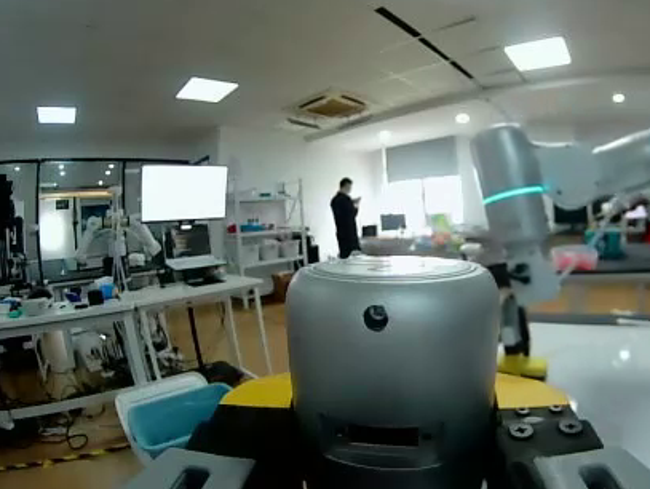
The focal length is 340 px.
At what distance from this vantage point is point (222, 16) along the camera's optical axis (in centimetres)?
206.7

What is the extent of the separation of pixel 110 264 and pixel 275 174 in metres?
3.286

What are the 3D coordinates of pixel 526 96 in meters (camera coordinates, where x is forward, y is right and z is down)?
(3.369, 2.421, -1.867)

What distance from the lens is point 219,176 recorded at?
7.187 feet

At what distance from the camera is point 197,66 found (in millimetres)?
2817

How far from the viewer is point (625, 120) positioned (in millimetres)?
3045

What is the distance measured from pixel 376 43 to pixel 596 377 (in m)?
3.025

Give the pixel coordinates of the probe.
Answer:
(388, 369)

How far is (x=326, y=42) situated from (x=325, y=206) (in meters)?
3.320

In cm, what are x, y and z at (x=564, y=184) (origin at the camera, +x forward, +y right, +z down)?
(42.9, 37.1, -9.4)

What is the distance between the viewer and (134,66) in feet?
8.447

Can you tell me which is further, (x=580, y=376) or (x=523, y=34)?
(x=523, y=34)

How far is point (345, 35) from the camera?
2501 millimetres

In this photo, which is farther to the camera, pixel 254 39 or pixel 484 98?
pixel 484 98

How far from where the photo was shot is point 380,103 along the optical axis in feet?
13.886

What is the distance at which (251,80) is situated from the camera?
330.3 centimetres

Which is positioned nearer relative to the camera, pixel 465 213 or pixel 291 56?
pixel 291 56

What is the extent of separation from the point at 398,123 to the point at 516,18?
2.834 meters
